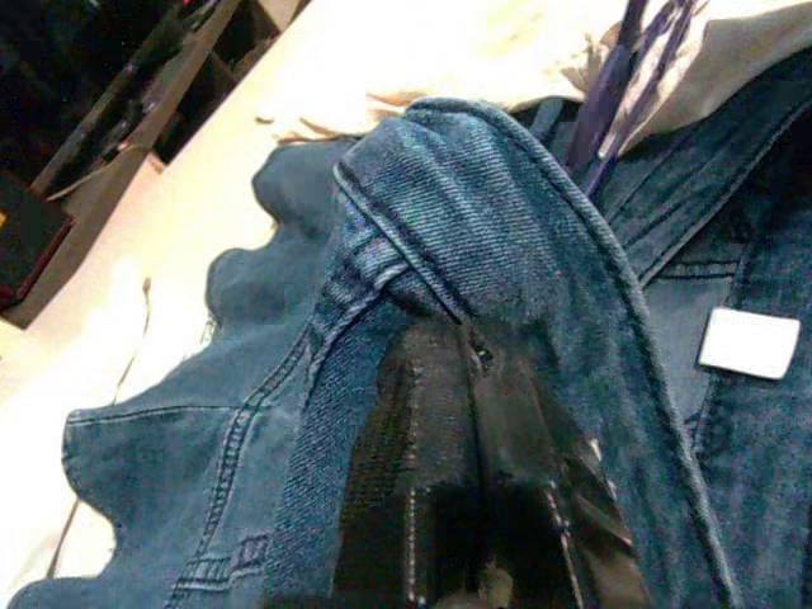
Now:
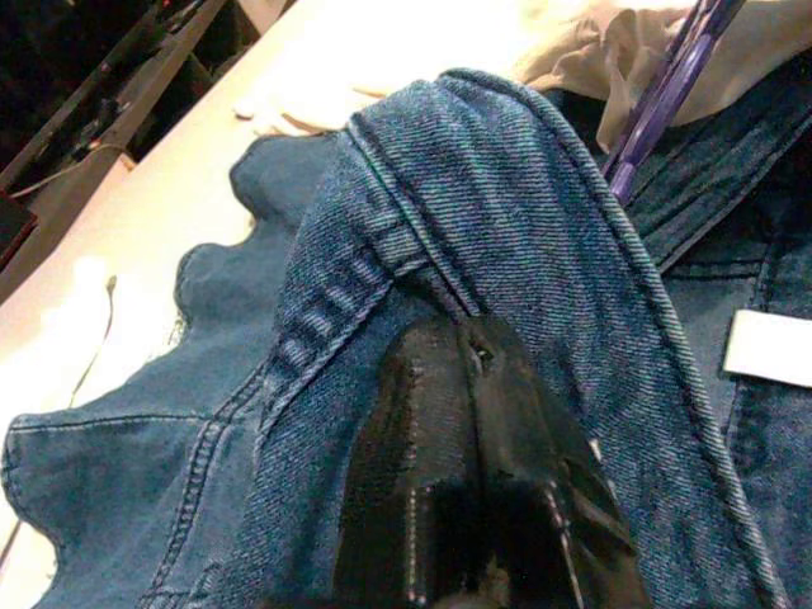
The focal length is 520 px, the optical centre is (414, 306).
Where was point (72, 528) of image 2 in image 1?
[127, 508]
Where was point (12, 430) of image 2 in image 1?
[68, 424]
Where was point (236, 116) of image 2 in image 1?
[257, 119]
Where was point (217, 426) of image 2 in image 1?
[247, 414]
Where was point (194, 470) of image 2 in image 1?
[228, 452]
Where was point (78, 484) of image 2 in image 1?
[128, 469]
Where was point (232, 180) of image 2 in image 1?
[254, 188]
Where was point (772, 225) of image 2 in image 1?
[749, 227]
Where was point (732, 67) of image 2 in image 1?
[711, 81]
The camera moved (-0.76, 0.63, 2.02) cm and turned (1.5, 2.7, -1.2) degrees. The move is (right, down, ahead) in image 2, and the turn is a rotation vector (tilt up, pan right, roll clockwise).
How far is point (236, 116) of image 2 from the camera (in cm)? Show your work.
Match in image 1: (257, 119)
Lens distortion: small
Without the rotation = (257, 119) rotated by (-1.5, -2.7, 1.2) degrees = (235, 128)
Parallax in y = 128 - 116 = 12 px
Pixels from centre = 128 - 306 = -178 px
Depth = (focal length · move down - pixels from centre · move ahead) / parallax = (520 · 0.63 - (-178) · 2.02) / 12 = (327.6 - (-359.56)) / 12 = 687.16 / 12 = 57.3 cm
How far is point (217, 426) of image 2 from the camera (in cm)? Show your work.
Match in image 1: (247, 414)
Lens distortion: small
Without the rotation = (247, 414) rotated by (-1.5, -2.7, 1.2) degrees = (216, 426)
Parallax in x = 216 - 217 = -1 px, too small to triangulate
Depth ≈ 21.6 cm
